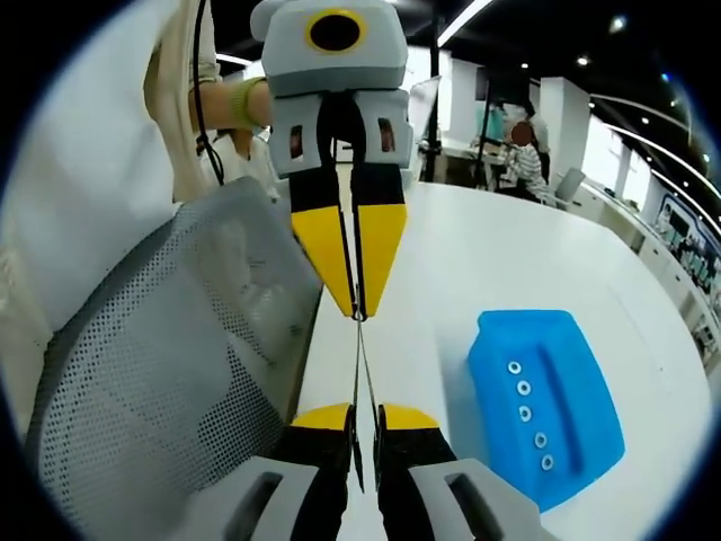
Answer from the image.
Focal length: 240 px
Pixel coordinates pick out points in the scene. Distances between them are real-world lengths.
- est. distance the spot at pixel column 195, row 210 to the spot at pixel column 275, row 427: 209 mm
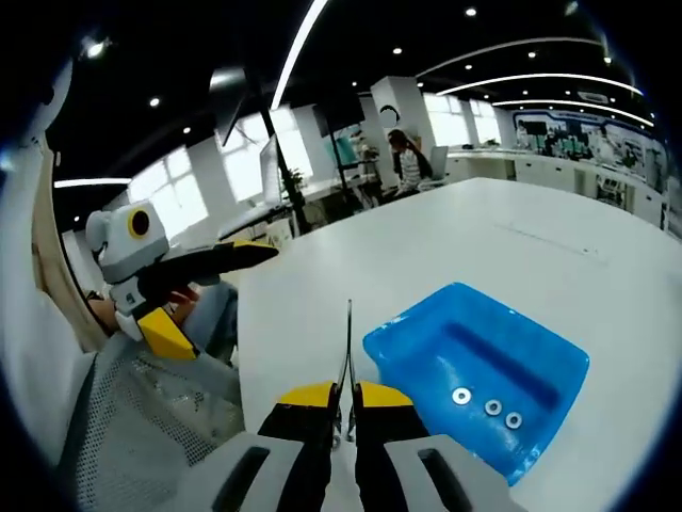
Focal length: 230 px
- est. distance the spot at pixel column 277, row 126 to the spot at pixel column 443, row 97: 4129 mm
